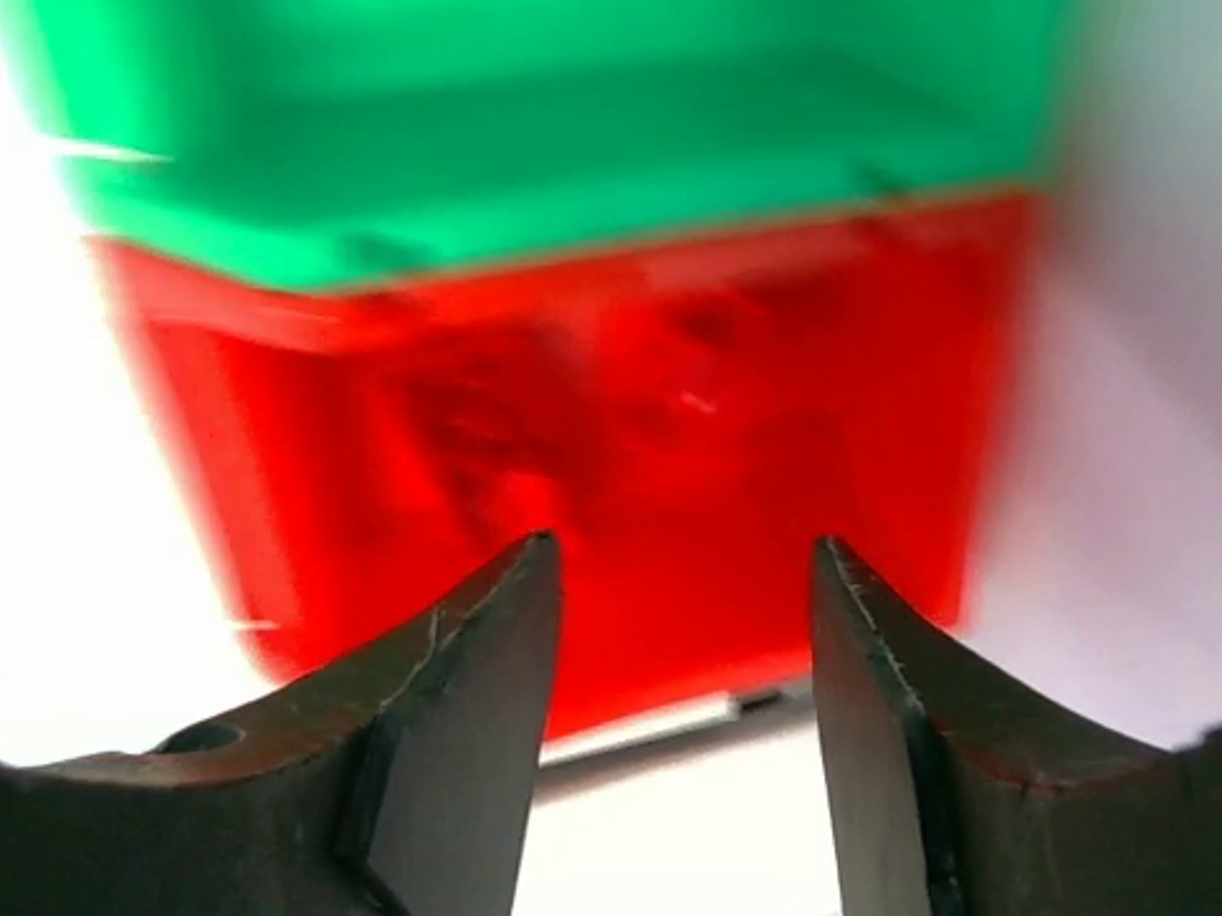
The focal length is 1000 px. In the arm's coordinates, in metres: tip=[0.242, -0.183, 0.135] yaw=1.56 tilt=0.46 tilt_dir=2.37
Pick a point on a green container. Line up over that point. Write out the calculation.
Green container: at (626, 34)
Going straight down, the gripper lands at: (543, 264)
Gap right in the picture ≈ 0.024 m
Gap up in the picture ≈ 0.053 m
Picture right, in the arm's axes = (cos(yaw), sin(yaw)) = (cos(1.56), sin(1.56)) = (0.011, 1.000)
Picture up, in the arm's axes = (-sin(yaw), cos(yaw)) = (-1.000, 0.011)
Move = gap right × picture right + gap up × picture up = 0.024 × (0.011, 1.000) + 0.053 × (-1.000, 0.011) = (-0.053, 0.025) m
Goal = tip + move = (0.242, -0.183) + (-0.053, 0.025) = (0.189, -0.158) m
Distance to move = √((-0.053)² + 0.025²) = 0.059 m
Lined up before the move (within 0.02 m)? 0.059 ≥ 0.02, so no
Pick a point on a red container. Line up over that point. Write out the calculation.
Red container: at (699, 406)
Going straight down, the gripper lands at: (543, 264)
Gap right in the picture ≈ 0.038 m
Gap up in the picture ≈ -0.046 m
Picture right, in the arm's axes = (cos(yaw), sin(yaw)) = (cos(1.56), sin(1.56)) = (0.011, 1.000)
Picture up, in the arm's axes = (-sin(yaw), cos(yaw)) = (-1.000, 0.011)
Move = gap right × picture right + gap up × picture up = 0.038 × (0.011, 1.000) + (-0.046) × (-1.000, 0.011) = (0.046, 0.037) m
Goal = tip + move = (0.242, -0.183) + (0.046, 0.037) = (0.288, -0.146) m
Distance to move = √(0.046² + 0.037²) = 0.059 m
Lined up before the move (within 0.02 m)? 0.059 ≥ 0.02, so no
